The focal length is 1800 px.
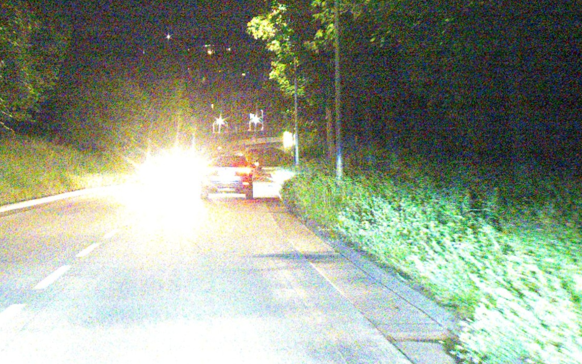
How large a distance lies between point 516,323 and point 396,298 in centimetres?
698

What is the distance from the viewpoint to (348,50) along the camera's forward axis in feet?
144

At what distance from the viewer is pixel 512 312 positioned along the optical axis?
42.3ft

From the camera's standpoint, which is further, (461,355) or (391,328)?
(391,328)

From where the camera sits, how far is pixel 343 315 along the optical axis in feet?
54.4

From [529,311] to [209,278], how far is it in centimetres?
1037

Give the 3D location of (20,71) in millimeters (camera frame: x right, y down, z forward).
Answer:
(-8658, -3513, 57525)

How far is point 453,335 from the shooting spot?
48.5 feet

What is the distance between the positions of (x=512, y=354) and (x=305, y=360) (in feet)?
5.74

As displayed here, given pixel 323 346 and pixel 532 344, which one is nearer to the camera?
pixel 532 344

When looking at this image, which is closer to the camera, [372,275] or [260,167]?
[372,275]

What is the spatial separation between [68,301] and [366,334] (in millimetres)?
4421

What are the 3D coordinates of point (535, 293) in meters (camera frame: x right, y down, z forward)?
(1.68, 0.76, 12.53)

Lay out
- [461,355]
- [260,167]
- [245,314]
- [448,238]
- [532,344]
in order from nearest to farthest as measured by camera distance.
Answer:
[532,344] → [461,355] → [245,314] → [448,238] → [260,167]

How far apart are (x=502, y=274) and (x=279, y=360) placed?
247 cm

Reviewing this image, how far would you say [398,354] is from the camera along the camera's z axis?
13603 millimetres

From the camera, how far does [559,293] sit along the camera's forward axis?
38.1 ft

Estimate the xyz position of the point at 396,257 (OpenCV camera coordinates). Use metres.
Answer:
(1.22, 0.87, 21.00)

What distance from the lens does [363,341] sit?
47.2 feet

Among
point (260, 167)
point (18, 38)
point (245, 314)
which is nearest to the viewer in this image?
point (245, 314)

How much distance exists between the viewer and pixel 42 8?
5681 centimetres

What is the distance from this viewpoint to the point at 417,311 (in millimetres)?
16912

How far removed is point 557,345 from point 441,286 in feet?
20.9
